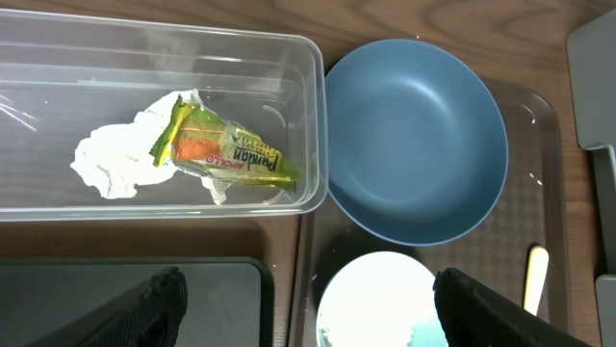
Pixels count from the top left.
* **hand lateral shift for the brown tray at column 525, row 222:** Right: 24.7 cm.
* **the dark-blue bowl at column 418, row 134 horizontal side vs hand:** Right.
* **fingertip approach offset of the brown tray:** 22.5 cm.
